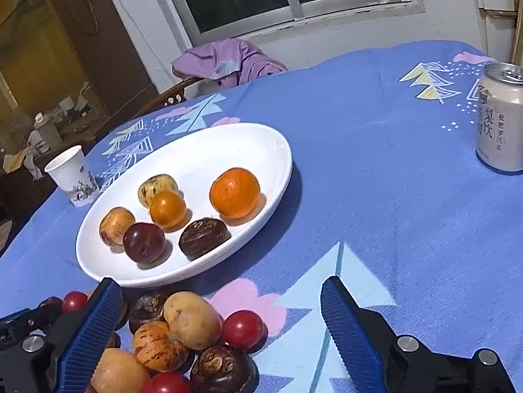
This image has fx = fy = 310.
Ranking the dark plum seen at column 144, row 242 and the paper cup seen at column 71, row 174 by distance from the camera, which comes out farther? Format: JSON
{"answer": "paper cup"}
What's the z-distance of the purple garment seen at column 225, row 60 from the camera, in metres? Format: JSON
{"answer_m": 1.090}
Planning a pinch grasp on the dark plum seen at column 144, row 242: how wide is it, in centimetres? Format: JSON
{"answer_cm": 4.2}
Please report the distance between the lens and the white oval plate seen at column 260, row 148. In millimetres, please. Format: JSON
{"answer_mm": 351}
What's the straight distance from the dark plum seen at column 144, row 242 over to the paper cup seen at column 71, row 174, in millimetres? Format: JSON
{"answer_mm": 256}
